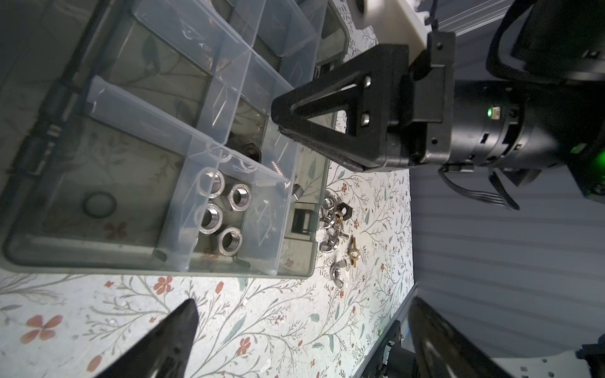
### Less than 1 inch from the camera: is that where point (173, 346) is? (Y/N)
N

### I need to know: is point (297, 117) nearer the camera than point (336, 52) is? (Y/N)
Y

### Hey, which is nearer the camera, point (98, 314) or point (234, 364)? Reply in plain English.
Between point (98, 314) and point (234, 364), the one more in the foreground is point (98, 314).

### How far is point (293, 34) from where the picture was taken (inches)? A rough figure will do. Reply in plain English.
Judging by eye, point (293, 34) is 9 inches from the camera.

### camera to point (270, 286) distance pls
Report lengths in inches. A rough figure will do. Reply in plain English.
The camera sees point (270, 286) at a depth of 9 inches.

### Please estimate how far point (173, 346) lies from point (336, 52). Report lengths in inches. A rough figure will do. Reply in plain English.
The distance separating point (173, 346) and point (336, 52) is roughly 13 inches.

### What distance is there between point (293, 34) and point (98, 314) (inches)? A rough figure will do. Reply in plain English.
The direct distance between point (293, 34) and point (98, 314) works out to 11 inches.

